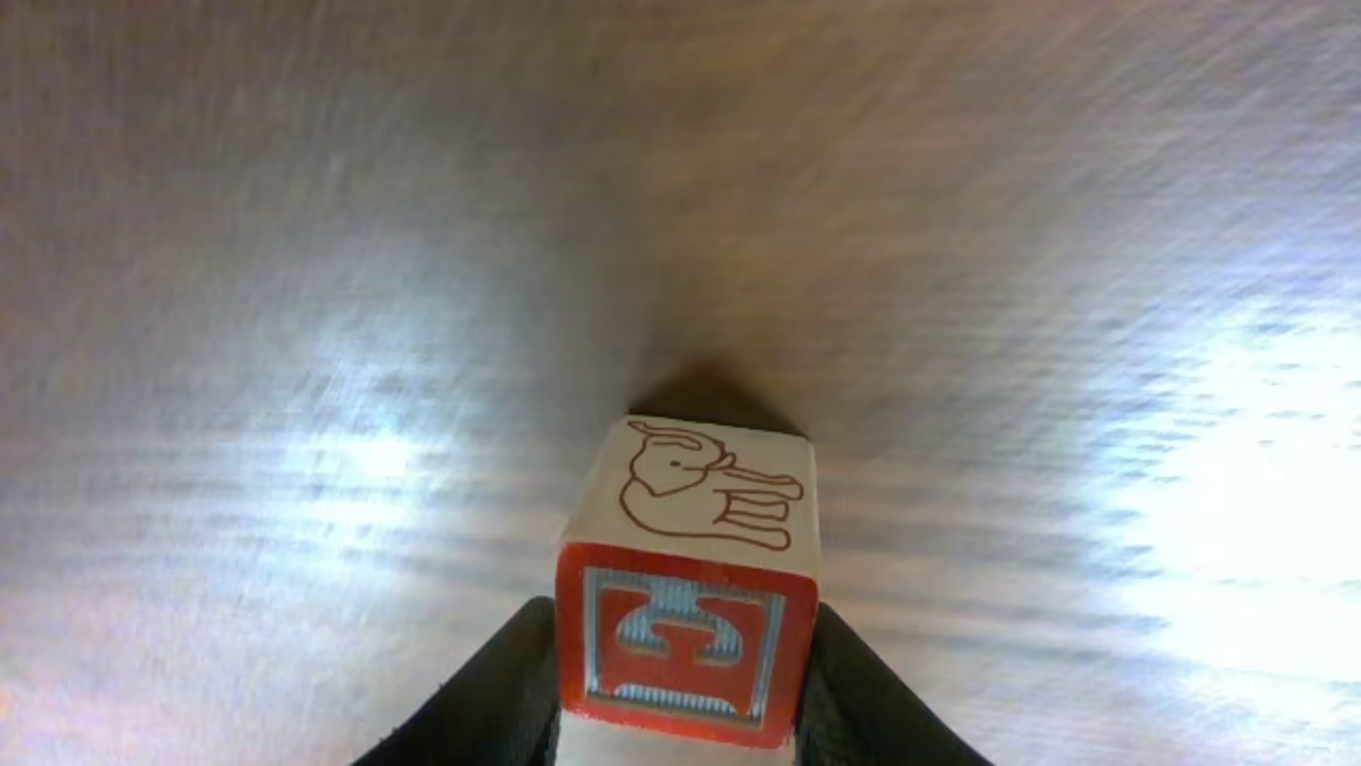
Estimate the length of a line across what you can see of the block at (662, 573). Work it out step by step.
Physical span ≈ 2.9 cm
Opposite edges: (561, 556), (817, 599)
Span in the image = √((817 − 561)² + (599 − 556)²) = 260 px
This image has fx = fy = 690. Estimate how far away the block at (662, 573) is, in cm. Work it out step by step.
Distance = focal length × physical span / span in the image = 690 × 2.9 / 260 = 7.7 cm
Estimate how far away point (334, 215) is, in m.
0.100
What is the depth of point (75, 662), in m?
0.188
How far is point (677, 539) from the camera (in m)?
0.079
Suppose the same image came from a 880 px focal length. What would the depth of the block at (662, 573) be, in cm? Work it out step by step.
Distance = focal length × physical span / span in the image = 880 × 2.9 / 260 = 9.8 cm
